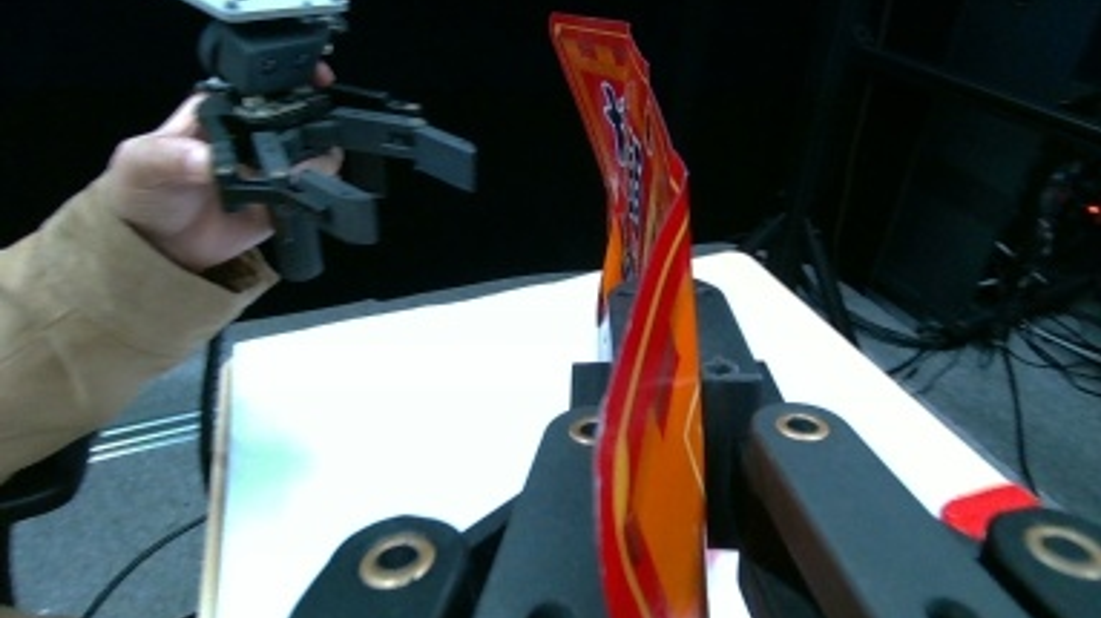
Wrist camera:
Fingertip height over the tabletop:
32.8 centimetres
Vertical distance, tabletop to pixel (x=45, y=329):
14.9 centimetres
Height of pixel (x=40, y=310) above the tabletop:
15.9 centimetres
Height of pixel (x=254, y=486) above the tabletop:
0.0 centimetres
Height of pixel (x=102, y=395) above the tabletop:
9.5 centimetres
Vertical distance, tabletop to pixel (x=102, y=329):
14.6 centimetres
